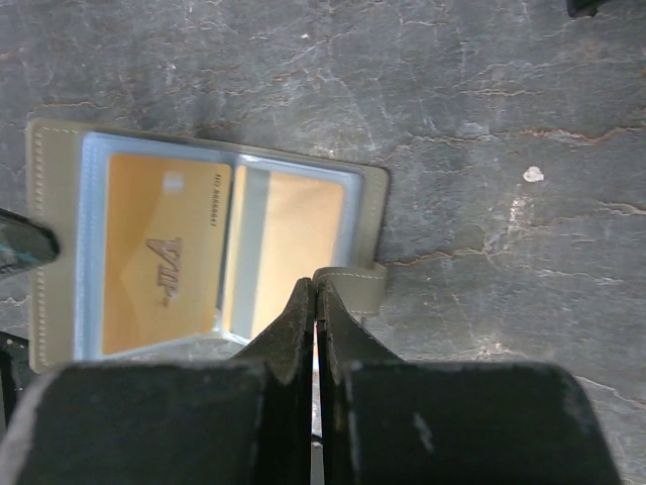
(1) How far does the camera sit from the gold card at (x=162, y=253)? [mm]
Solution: 173 mm.
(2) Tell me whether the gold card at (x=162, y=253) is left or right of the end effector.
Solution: Left.
